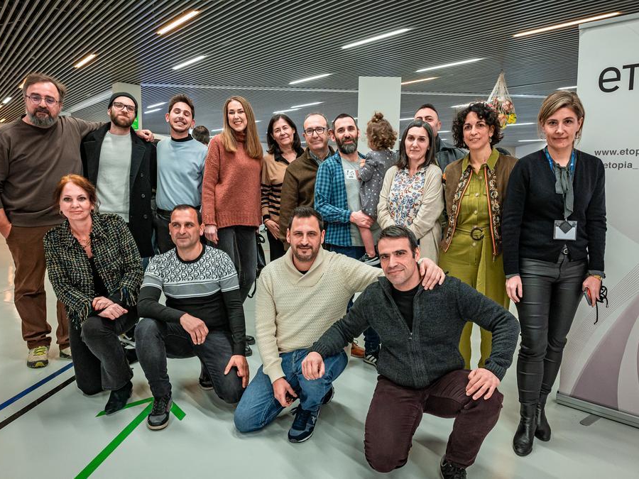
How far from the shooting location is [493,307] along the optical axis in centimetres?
177

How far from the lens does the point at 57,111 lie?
3.04m

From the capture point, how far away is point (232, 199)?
3022mm

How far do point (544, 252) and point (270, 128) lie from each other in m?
2.02

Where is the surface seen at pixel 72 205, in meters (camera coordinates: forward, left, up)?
(2.54, 1.32, 0.18)

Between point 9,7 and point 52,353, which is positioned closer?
point 52,353

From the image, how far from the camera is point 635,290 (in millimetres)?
2147

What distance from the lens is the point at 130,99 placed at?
10.4 ft

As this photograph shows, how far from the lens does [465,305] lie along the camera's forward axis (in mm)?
1818

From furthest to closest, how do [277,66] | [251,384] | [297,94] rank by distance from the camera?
[297,94], [277,66], [251,384]

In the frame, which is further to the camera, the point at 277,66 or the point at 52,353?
the point at 277,66

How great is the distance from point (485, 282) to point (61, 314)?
278 cm

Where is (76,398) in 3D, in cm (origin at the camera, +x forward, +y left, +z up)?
(260, 133, -87)

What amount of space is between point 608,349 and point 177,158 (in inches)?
110

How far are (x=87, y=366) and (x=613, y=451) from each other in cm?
265

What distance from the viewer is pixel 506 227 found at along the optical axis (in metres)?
2.02

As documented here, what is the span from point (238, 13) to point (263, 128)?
1245 cm

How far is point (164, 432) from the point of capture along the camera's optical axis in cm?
222

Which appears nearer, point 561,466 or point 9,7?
point 561,466

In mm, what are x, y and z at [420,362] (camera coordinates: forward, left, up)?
(1860, -420, -508)

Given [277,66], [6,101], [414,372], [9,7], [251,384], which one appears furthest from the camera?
[6,101]

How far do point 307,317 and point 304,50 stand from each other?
6.91 meters

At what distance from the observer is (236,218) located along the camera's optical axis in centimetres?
303
